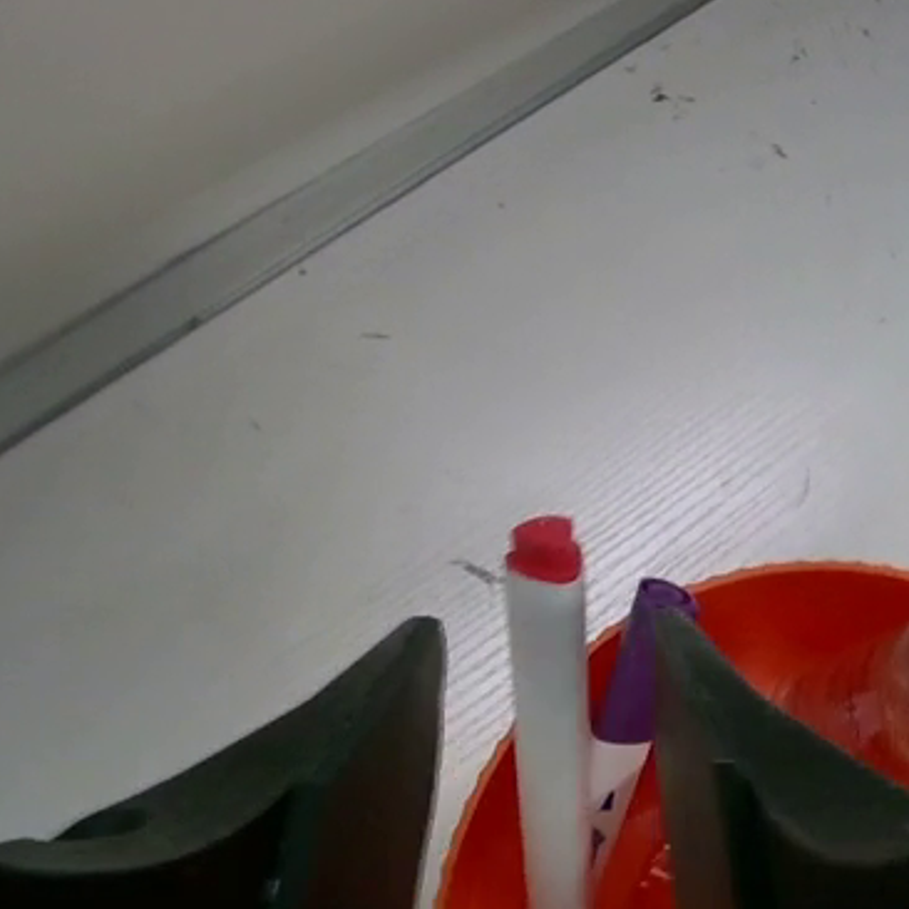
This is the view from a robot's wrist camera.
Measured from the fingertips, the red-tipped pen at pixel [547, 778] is 2.2 cm away.
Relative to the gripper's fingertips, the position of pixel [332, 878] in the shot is lower.
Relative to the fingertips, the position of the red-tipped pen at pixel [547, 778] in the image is lower.
